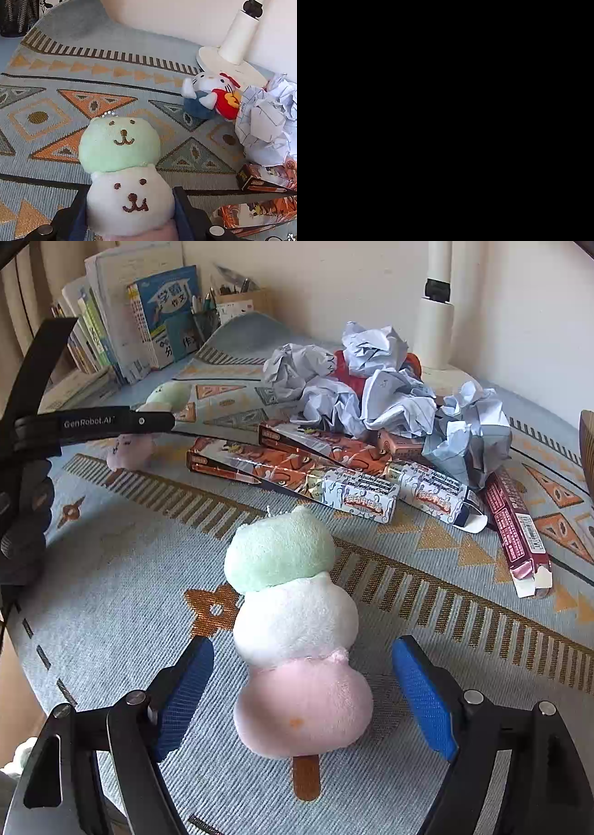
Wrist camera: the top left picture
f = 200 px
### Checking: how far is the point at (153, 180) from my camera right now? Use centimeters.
around 10.4 cm

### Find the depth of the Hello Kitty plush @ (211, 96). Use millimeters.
around 194 mm

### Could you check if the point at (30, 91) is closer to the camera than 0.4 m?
yes

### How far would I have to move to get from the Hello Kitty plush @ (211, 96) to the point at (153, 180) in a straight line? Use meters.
around 0.121 m

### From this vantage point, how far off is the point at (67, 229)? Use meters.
around 0.071 m

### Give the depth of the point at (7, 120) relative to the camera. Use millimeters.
around 156 mm

